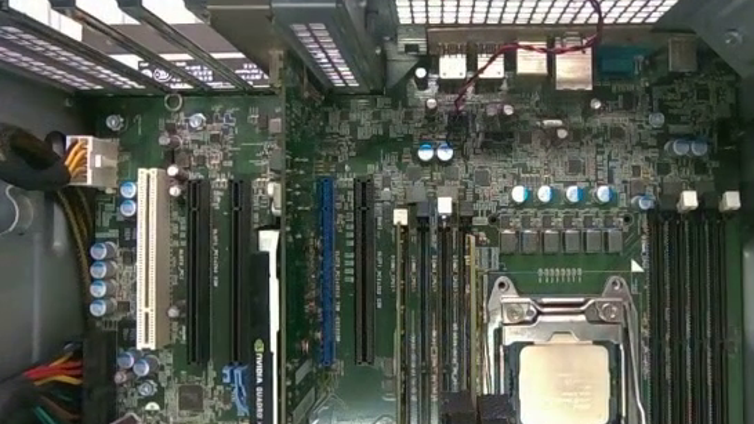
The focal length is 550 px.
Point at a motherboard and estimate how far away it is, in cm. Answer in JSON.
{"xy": [381, 254], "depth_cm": 26.8}
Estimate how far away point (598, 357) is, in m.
0.261
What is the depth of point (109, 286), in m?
0.263
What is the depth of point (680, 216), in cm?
26.4
